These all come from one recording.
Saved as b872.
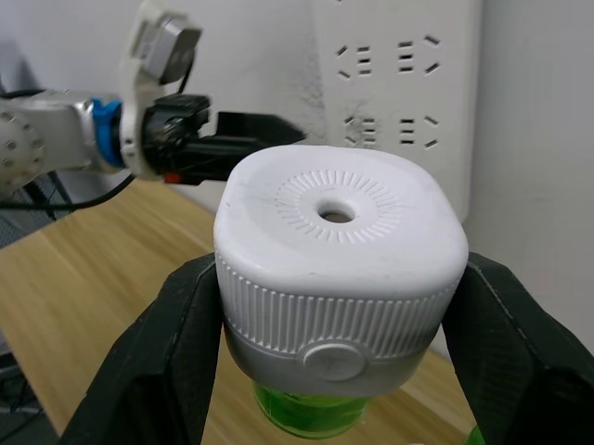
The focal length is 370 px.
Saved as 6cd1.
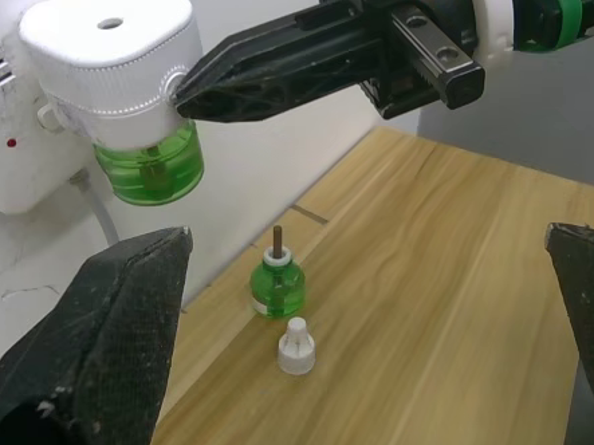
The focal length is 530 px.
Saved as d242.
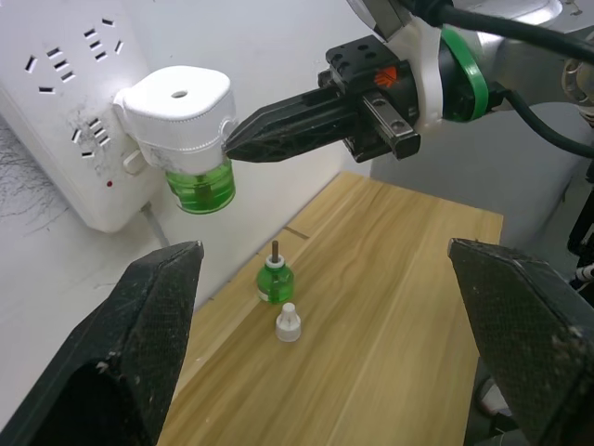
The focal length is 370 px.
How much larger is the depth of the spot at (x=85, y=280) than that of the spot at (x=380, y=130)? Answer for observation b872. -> The gap is 27.9 cm.
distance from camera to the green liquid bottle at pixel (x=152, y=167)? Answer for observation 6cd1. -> That's 21.7 cm.
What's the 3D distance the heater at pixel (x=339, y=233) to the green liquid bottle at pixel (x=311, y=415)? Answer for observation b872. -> Looks like 5.6 cm.
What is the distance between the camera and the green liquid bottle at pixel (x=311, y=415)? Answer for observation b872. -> Roughly 10.0 cm from the viewpoint.
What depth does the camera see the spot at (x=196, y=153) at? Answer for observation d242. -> It's roughly 20.6 cm from the lens.
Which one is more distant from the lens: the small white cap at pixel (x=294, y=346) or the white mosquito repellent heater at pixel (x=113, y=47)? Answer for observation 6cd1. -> The more distant is the small white cap.
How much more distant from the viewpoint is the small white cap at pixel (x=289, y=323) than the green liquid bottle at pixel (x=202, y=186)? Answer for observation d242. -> That's about 15.4 cm.
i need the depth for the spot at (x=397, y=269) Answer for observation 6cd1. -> About 48.0 cm.
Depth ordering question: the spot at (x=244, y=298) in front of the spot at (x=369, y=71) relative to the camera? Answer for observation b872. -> yes
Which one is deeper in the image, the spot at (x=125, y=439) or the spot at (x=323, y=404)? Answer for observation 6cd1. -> The spot at (x=323, y=404) lies farther out.
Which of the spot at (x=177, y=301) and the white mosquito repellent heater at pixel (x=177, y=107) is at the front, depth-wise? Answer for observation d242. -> The closer one is the spot at (x=177, y=301).
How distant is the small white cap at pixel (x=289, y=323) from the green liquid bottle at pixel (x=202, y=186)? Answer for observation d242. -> Just about 20.6 cm.
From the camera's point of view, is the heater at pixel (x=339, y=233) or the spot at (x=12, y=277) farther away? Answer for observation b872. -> The spot at (x=12, y=277), I'd say.
